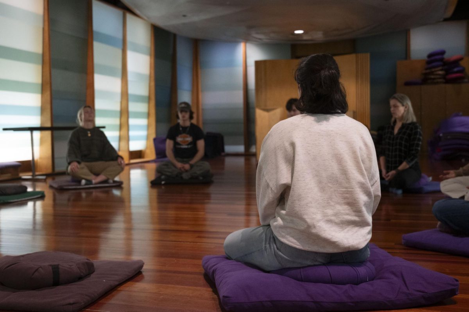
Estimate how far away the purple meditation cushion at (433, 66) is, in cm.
954.7
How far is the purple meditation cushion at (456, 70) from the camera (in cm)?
939.1
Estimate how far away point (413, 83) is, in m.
9.734
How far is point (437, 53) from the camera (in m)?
9.508
